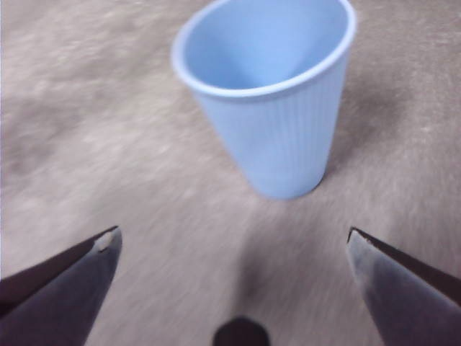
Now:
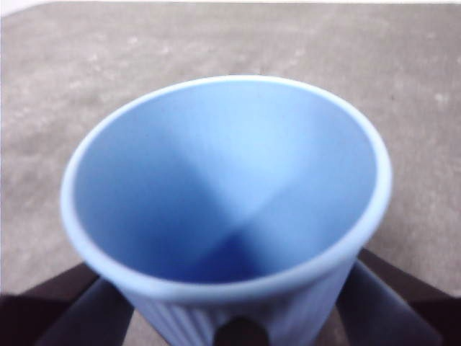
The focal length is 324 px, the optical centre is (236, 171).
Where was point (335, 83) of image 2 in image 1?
out of view
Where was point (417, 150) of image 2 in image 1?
[409, 30]
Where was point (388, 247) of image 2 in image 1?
[378, 106]
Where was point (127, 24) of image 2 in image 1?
out of view
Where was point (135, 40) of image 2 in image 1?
out of view
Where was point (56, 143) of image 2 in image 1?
[111, 66]
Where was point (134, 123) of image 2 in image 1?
[198, 26]
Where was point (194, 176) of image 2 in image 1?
[235, 61]
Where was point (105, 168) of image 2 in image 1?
[188, 54]
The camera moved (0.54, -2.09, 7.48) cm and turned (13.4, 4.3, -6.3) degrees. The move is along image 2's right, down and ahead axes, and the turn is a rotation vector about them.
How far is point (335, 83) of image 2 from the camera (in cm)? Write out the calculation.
Same point in image 1: out of view, so can't triangulate
Estimated depth ≈ 32.3 cm
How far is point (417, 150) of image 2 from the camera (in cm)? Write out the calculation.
Same point in image 1: (409, 30)
Lens distortion: small
Corrected for the turn = (409, 30) rotated by (-13.4, -4.3, 6.3) degrees = (378, 133)
Parallax in x = 378 - 417 = -39 px
Pixels from centre = 378 - 236 = 142 px
Depth = (focal length × move right - pixels from centre × move ahead) / parallax = (324 × 0.54 - 142 × 7.48) / (-39) = (174.96 - 1062.16) / (-39) = -887.2 / (-39) = 22.7 cm
